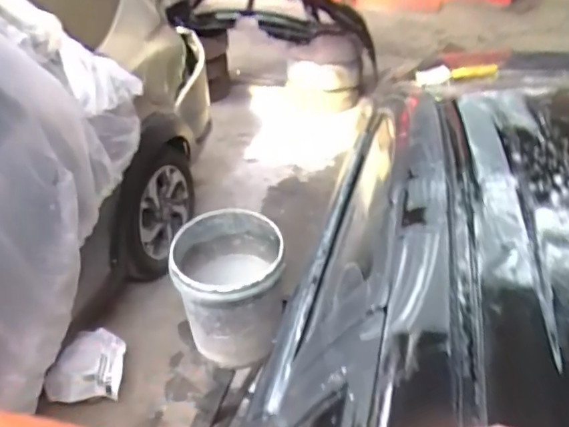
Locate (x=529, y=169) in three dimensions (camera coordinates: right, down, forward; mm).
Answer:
(320, -58, 674)

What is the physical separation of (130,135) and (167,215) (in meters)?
0.59

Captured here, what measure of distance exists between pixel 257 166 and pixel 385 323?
2434 mm

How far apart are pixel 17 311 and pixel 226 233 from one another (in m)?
0.62

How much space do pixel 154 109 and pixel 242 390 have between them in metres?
1.20

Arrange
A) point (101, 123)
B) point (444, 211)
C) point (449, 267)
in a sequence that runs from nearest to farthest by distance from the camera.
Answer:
point (449, 267), point (444, 211), point (101, 123)

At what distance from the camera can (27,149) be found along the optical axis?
4.302 ft

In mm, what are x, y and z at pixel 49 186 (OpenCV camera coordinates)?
(-619, -71, 1357)

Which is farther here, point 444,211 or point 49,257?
point 49,257

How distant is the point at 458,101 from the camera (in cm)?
95.0

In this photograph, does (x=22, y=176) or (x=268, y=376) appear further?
(x=22, y=176)

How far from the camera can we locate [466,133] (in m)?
0.80

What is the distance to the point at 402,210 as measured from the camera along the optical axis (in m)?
0.68

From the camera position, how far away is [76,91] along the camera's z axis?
1.77 meters

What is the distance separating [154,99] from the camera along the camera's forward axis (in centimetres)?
223.4

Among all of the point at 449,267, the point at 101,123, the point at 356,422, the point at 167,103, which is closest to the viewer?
the point at 356,422

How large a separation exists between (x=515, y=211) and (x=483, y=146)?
0.554ft

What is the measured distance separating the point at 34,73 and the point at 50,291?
60.8cm

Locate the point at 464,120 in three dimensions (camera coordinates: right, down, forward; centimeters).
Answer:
(30.2, -15.7, 86.7)

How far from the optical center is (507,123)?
788 millimetres

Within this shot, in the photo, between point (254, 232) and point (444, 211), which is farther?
point (254, 232)

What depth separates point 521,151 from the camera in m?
0.71

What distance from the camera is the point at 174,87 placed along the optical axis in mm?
2281
